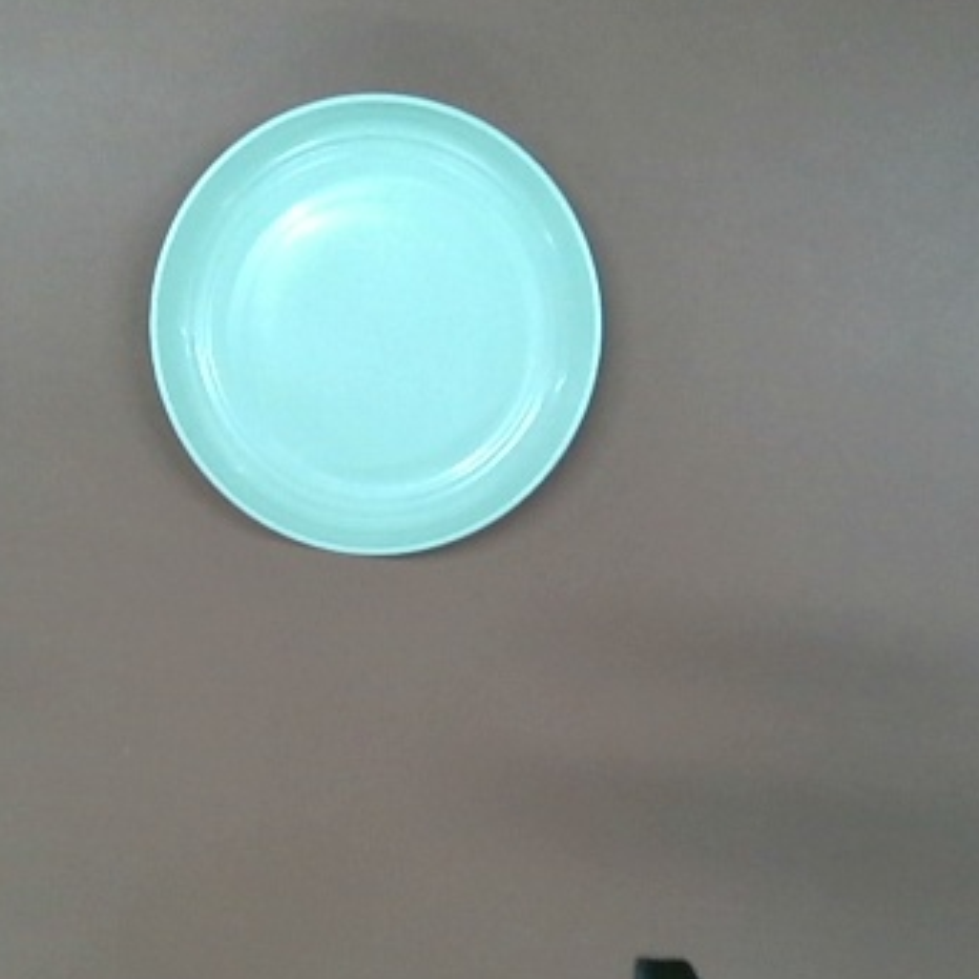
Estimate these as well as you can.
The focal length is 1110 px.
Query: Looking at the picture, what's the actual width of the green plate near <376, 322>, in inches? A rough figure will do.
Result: about 8 inches
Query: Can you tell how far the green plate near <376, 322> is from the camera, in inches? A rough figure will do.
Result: about 20 inches
